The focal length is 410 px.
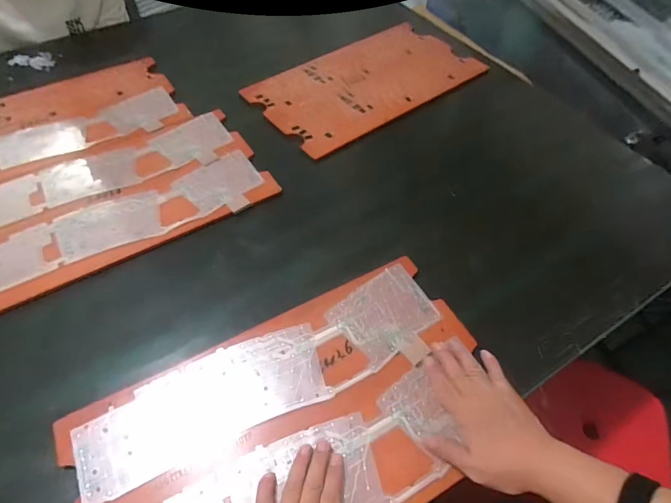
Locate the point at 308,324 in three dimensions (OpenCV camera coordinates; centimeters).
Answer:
(-3.4, 9.2, 51.3)

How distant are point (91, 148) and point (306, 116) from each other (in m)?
0.379

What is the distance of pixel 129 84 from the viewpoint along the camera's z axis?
805 millimetres

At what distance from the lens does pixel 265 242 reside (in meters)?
0.586

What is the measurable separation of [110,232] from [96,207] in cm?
6.2

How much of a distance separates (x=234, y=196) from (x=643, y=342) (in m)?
1.159

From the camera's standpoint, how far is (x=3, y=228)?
1.951 feet

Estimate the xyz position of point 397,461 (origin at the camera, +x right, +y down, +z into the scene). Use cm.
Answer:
(6.5, 22.0, 42.6)

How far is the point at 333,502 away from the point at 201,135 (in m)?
0.605

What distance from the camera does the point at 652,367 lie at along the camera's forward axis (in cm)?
110.4

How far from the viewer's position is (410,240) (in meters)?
0.605

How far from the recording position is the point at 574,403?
0.753 meters

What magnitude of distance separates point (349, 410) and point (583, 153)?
20.95 inches

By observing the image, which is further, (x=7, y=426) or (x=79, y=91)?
(x=79, y=91)

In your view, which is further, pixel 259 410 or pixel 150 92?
pixel 150 92

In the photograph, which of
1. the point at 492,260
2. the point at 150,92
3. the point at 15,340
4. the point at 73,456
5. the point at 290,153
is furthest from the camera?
the point at 150,92

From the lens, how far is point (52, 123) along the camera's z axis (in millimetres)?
738

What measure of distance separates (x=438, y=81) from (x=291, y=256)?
1.608ft

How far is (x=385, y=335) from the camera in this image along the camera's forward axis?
19.94 inches

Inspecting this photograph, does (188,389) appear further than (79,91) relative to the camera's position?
No

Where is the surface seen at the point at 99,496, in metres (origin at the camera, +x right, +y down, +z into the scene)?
(-0.233, 0.242, 0.401)

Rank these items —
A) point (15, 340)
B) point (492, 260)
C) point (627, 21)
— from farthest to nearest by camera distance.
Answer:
1. point (627, 21)
2. point (492, 260)
3. point (15, 340)

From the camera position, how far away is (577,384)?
30.09 inches
